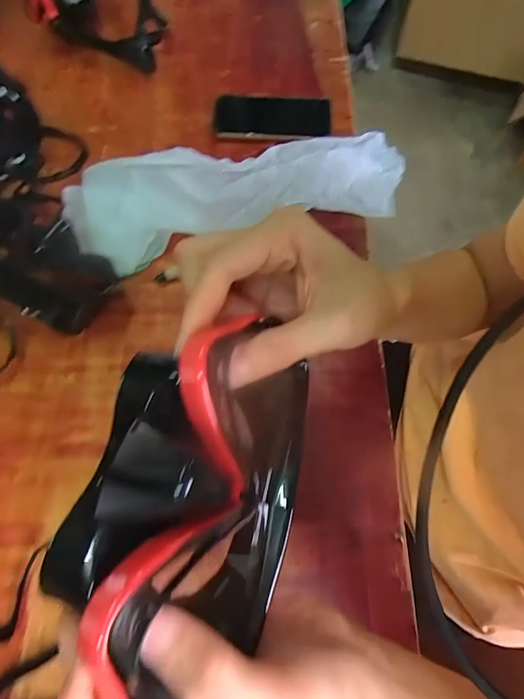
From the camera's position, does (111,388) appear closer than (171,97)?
Yes

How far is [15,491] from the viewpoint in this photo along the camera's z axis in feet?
1.217

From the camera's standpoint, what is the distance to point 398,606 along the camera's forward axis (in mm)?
324

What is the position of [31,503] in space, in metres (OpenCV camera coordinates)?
(-0.212, 0.142, 0.365)

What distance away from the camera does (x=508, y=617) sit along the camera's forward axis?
0.340 metres

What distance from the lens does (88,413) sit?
0.390 meters

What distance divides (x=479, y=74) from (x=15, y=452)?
6.382 ft

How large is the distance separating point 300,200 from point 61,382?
1.069ft

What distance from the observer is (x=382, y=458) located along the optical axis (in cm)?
36.8

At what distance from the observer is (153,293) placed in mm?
435

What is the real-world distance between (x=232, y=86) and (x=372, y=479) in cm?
53.7

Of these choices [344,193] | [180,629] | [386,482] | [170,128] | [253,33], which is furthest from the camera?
[253,33]

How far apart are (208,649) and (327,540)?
23.5 centimetres

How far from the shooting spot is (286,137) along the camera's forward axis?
0.493 m

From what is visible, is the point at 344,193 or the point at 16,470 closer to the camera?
the point at 16,470

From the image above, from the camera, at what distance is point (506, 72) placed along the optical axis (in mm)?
1466

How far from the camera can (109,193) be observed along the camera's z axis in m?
0.451

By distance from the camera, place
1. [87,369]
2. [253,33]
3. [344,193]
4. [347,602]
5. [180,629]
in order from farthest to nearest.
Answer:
[253,33]
[344,193]
[87,369]
[347,602]
[180,629]

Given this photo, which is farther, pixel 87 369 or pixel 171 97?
pixel 171 97

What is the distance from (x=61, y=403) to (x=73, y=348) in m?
0.058

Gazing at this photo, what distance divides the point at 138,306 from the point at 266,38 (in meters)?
0.469

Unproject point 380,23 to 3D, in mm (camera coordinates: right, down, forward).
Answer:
(461, -1266, 1464)

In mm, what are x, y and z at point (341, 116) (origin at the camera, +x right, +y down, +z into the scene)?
(110, -323, 526)
